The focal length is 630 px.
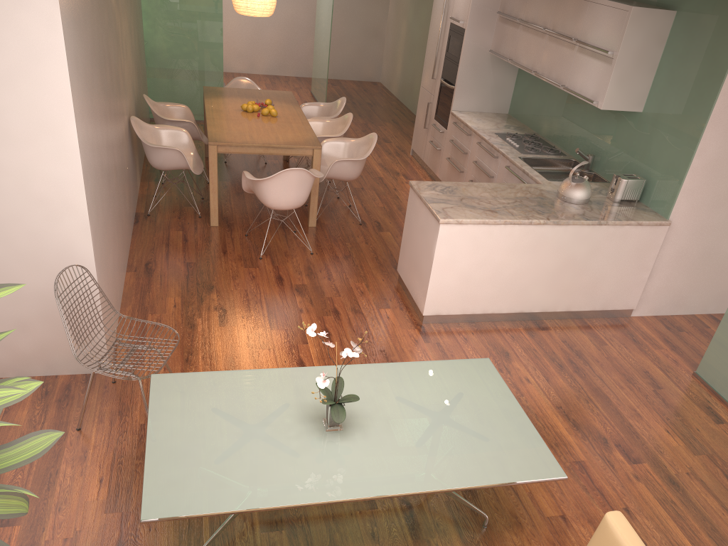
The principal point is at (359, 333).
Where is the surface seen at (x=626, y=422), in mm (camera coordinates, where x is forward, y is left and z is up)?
(4177, -1779, -590)

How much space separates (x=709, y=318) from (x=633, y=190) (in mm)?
1424

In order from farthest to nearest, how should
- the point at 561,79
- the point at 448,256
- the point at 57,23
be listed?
the point at 561,79
the point at 448,256
the point at 57,23

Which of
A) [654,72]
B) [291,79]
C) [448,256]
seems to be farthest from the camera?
[291,79]

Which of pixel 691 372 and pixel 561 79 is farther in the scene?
pixel 561 79

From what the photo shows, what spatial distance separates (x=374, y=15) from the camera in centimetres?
1163

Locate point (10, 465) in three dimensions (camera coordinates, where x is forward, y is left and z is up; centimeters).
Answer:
(134, 75, -28)

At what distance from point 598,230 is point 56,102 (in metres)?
3.75

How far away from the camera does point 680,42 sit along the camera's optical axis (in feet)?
15.5

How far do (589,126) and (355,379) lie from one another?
3976 millimetres

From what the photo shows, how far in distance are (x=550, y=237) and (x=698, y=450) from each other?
179 cm

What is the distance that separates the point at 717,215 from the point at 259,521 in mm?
4274

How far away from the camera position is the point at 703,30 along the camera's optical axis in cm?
450

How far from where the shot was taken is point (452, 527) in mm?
3283

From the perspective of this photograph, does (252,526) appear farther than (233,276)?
No

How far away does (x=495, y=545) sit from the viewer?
3.21m

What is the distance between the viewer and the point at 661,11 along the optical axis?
4.72m

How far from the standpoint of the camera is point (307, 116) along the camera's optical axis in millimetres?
7567

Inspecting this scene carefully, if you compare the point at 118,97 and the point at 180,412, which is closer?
the point at 180,412

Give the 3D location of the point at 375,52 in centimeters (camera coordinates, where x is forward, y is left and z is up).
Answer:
(1200, -30, 538)

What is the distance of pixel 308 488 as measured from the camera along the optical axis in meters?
2.66

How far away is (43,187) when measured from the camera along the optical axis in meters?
3.30

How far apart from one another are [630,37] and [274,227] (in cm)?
343
